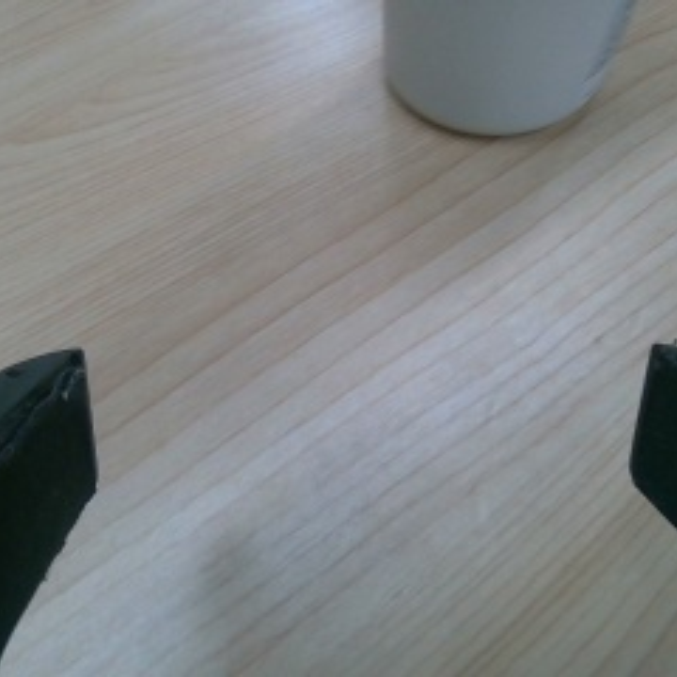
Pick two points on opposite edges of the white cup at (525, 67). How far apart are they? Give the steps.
True size ~ 6.3 cm
Endpoints: (387, 67), (605, 67)
Size in the image = 605 - 387 = 218 px
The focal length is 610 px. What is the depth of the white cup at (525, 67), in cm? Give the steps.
Depth = focal length * true size / size in the image = 610 * 6.3 / 218 = 17.6 cm
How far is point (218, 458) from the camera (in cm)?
15.0
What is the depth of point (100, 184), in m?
0.195
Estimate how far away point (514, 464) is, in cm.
14.2
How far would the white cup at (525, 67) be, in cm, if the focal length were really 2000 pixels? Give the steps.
Depth = focal length * true size / size in the image = 2000 * 6.3 / 218 = 57.8 cm
